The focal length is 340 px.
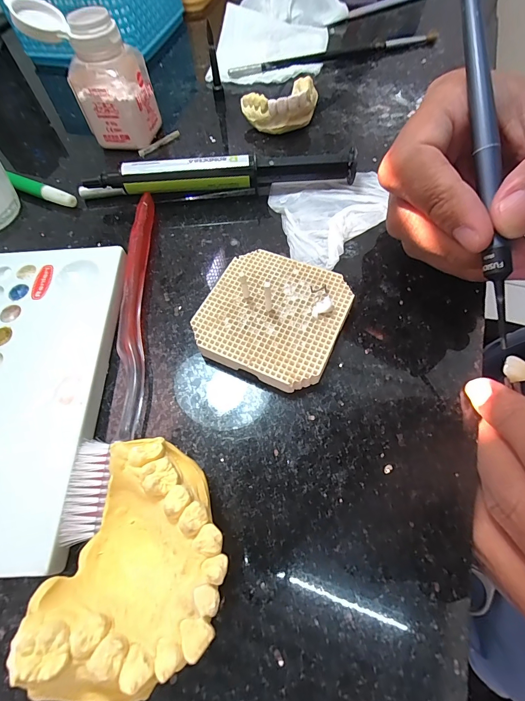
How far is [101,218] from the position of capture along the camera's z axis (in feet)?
0.700

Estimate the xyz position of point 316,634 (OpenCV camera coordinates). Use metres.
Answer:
(0.018, 0.093, 0.110)

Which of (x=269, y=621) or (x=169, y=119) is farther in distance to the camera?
(x=169, y=119)

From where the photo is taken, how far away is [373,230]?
19.7 cm

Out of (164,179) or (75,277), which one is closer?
(75,277)

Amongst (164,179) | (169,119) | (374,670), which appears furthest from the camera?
(169,119)

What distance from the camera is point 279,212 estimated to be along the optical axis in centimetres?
20.7

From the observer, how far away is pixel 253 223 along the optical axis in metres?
0.205

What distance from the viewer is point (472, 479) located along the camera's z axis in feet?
0.431

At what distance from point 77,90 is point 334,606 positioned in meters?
0.313

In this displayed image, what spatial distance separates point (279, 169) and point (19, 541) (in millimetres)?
220

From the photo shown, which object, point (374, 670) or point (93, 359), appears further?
point (93, 359)

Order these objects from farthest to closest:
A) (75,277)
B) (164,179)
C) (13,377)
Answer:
(164,179)
(75,277)
(13,377)

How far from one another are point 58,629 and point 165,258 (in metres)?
0.167

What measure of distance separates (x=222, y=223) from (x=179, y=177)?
0.037 metres

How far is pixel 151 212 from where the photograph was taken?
7.97 inches

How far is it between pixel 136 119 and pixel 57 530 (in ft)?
0.822

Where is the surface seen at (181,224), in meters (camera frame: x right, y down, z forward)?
(-0.050, -0.078, 0.208)

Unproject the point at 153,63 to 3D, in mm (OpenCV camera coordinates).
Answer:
(-104, -273, 319)

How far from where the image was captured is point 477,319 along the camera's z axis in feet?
0.539

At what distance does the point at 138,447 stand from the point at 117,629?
48mm

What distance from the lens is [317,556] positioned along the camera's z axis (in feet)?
0.396

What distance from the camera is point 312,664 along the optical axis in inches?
4.19
